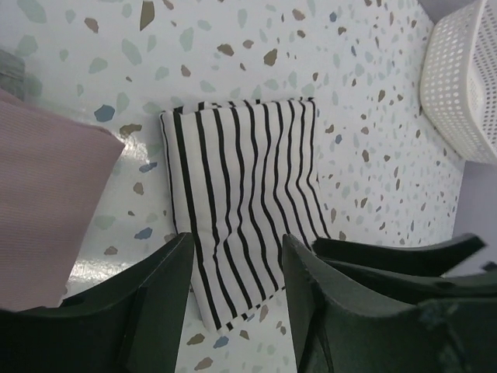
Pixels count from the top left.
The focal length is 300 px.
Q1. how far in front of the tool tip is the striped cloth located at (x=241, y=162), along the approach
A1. around 131 millimeters

